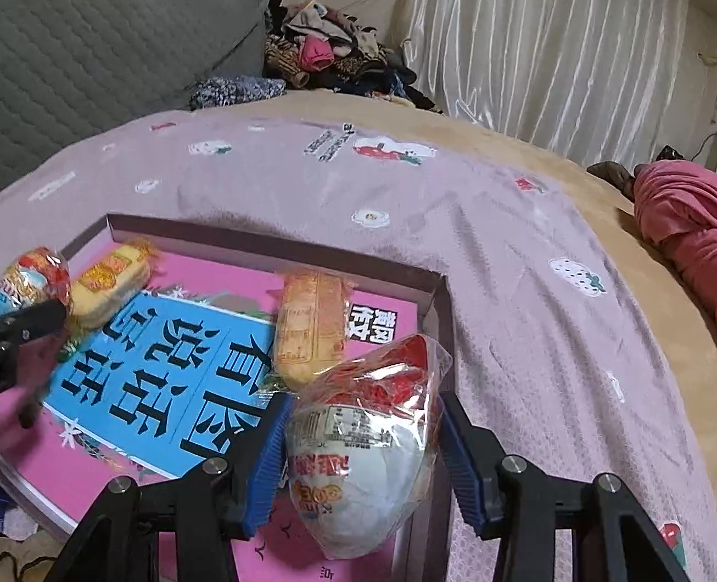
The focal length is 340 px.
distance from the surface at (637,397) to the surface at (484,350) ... 14.9 cm
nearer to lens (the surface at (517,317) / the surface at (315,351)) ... the surface at (315,351)
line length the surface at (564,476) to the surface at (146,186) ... 48.3 cm
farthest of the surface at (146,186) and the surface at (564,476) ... the surface at (146,186)
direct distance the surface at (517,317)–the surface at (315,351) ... 16.8 cm
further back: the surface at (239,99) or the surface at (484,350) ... the surface at (239,99)
